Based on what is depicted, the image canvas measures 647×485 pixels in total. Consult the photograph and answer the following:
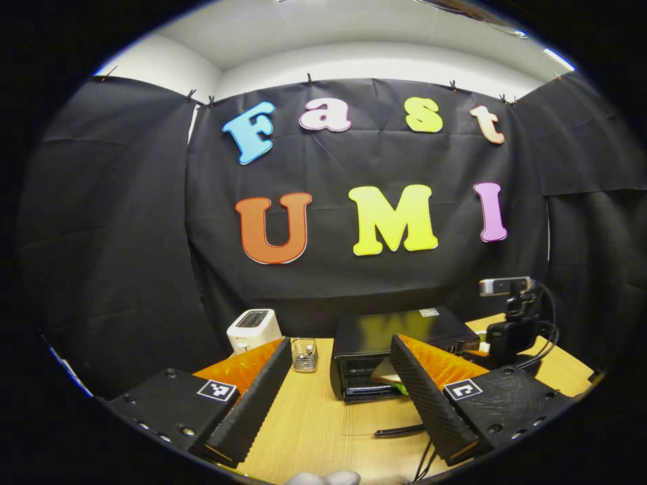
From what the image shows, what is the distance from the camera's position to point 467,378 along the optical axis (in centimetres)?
6.4

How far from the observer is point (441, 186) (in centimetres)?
69.5

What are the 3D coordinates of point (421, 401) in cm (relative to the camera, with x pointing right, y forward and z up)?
(4.4, 6.7, -8.7)

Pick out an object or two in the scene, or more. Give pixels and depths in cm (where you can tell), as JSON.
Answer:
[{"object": "small wire cup", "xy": [304, 355]}, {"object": "white toaster", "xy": [253, 329], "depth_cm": 51.2}, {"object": "oven", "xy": [387, 337]}, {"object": "door handle", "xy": [400, 430]}]

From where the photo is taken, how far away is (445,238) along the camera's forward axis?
692mm

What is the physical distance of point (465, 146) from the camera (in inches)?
25.62

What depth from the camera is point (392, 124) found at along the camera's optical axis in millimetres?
706

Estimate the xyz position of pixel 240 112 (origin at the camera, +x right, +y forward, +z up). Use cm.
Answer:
(-39.0, 75.0, 66.7)

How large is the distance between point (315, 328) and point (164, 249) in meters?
0.639

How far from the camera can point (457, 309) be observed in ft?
2.244

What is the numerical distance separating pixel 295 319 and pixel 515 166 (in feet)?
3.904

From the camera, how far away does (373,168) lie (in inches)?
28.53

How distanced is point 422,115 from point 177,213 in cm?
107.4

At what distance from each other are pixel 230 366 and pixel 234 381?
1.6 centimetres

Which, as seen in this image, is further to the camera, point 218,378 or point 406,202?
point 406,202

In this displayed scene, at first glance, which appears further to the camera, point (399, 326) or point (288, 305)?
point (288, 305)

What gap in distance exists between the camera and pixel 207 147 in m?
0.752

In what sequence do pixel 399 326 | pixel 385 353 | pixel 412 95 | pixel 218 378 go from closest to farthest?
1. pixel 218 378
2. pixel 385 353
3. pixel 399 326
4. pixel 412 95
